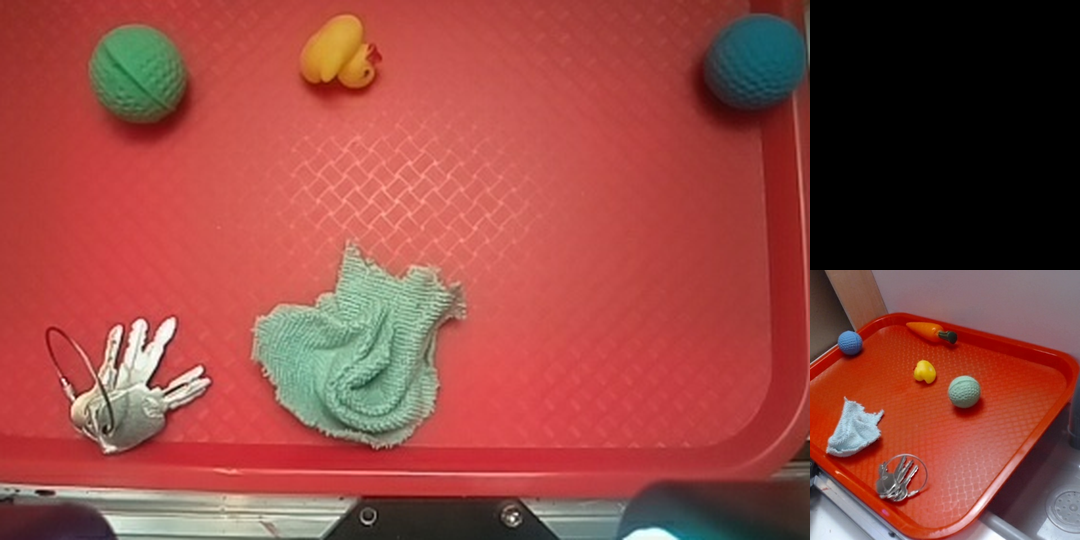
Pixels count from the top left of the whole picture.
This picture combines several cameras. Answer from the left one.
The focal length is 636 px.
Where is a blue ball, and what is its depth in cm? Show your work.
Location: (755, 60)
Opposite edges: (705, 62), (807, 62)
Apparent span = 807 - 705 = 102 px
Physical span ≈ 4.2 cm
Distance from the camera = focal length · physical span / apparent span = 636 · 4.2 / 102 = 26.2 cm
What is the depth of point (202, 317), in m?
0.282
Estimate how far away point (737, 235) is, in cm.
28.2
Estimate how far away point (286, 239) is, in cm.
28.4
